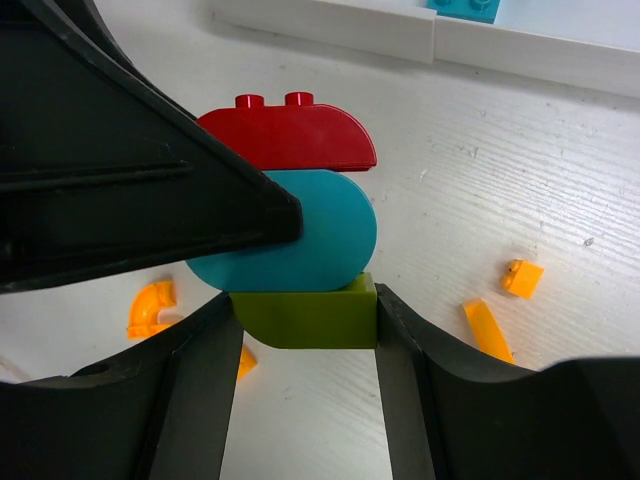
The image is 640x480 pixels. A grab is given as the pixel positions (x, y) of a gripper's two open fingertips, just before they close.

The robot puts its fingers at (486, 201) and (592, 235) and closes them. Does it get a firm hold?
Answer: No

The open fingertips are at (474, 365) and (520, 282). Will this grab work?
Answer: No

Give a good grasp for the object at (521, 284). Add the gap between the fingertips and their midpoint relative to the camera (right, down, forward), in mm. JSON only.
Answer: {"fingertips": [[484, 260], [554, 294]], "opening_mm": 35, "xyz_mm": [95, 17, 189]}

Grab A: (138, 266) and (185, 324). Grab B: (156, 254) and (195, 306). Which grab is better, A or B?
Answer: A

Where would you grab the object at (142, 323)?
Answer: [[126, 271], [166, 349]]

